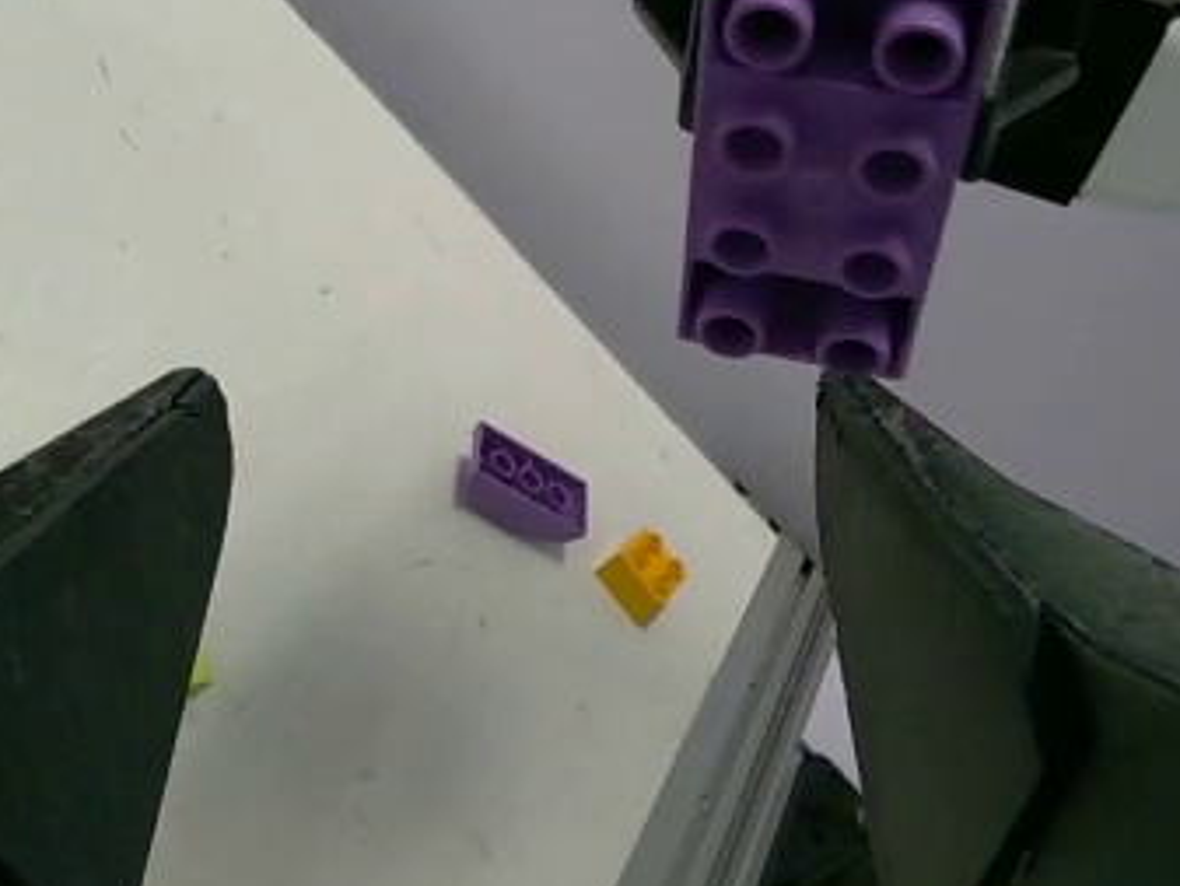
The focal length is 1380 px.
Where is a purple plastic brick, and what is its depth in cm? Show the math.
Pixel: (845, 43)
Opposite edges: (694, 133), (957, 168)
Size in pixels = sqrt((957 - 694)**2 + (168 - 133)**2) = 265 px
Real size ~ 3.1 cm
Distance = focal length * real size / size in pixels = 1380 * 3.1 / 265 = 16.1 cm
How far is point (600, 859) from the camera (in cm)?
53.9
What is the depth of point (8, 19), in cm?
61.3
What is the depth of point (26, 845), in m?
0.094
